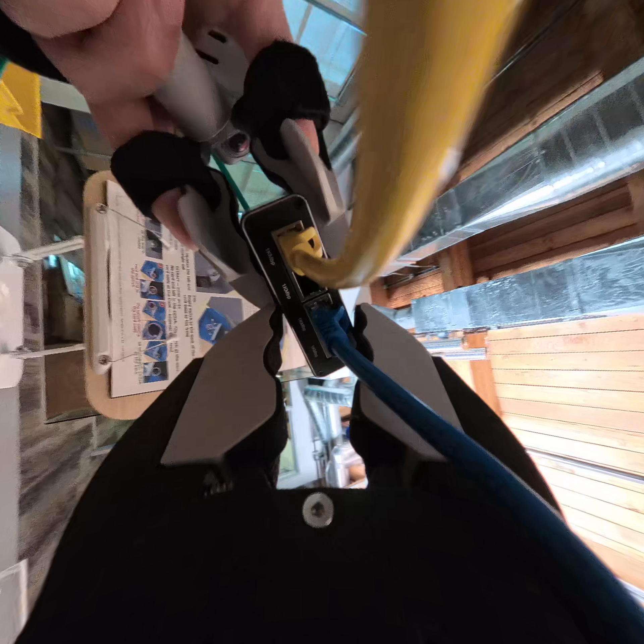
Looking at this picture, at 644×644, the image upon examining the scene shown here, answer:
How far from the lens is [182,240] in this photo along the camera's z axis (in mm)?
115

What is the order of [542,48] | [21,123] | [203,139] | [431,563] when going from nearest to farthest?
[431,563] < [203,139] < [21,123] < [542,48]

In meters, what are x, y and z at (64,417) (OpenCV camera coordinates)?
(-1.969, 0.731, 2.069)

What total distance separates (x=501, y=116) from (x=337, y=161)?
1634mm

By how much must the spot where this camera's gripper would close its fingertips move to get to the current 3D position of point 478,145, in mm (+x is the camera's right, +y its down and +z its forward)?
(1433, -1602, 2321)

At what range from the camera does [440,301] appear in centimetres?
219.8

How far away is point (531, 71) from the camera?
2086mm

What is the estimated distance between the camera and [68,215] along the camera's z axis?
2.841 metres

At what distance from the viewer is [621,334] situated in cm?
174.3

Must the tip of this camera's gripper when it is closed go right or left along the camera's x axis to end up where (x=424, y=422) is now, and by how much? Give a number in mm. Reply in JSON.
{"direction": "right", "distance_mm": 25}

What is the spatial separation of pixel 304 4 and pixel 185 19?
11.378 ft

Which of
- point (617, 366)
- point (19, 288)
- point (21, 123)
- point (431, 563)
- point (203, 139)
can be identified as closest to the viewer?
point (431, 563)

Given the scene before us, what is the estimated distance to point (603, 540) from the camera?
73.87 inches

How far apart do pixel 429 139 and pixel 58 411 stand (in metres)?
2.936

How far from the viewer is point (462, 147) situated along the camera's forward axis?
260.3 cm

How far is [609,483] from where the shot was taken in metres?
1.831

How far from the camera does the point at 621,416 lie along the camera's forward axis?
177.3cm

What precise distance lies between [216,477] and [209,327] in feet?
1.327

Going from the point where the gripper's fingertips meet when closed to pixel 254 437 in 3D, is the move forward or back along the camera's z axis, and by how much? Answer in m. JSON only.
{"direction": "back", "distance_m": 0.077}

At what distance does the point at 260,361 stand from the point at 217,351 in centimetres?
1.8

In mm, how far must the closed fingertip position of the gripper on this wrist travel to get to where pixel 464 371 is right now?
2650

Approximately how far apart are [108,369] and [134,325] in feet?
0.202

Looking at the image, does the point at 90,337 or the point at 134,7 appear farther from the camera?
the point at 90,337

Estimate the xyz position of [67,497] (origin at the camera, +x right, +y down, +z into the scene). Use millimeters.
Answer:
(-2194, 1513, 2328)

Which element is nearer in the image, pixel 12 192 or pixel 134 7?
pixel 134 7

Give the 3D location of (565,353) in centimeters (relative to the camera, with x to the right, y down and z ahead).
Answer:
(180.8, 23.3, 200.5)

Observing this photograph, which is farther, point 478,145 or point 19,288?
point 478,145
